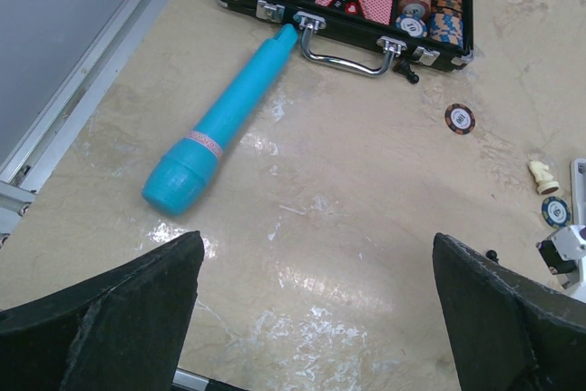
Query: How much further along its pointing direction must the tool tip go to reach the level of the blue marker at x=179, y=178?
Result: 132 mm
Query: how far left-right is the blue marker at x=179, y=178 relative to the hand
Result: Left by 124 mm
